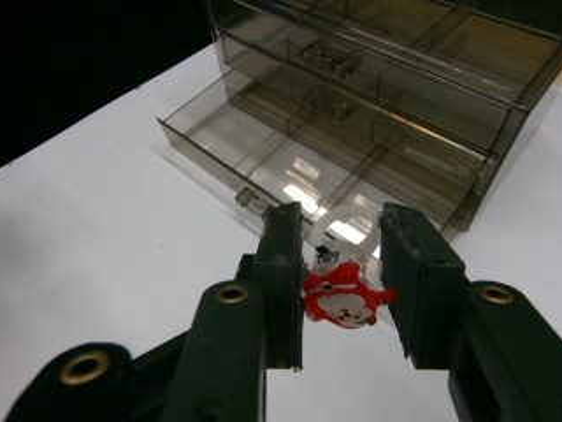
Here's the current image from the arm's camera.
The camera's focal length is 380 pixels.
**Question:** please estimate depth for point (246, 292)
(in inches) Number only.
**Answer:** 2.8

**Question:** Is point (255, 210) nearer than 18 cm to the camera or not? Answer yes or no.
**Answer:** No.

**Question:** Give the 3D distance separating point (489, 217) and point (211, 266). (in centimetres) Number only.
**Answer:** 19.0

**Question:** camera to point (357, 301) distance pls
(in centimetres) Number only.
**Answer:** 8.4

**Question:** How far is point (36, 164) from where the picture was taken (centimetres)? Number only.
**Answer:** 33.3

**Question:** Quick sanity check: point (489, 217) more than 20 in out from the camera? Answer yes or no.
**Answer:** No.

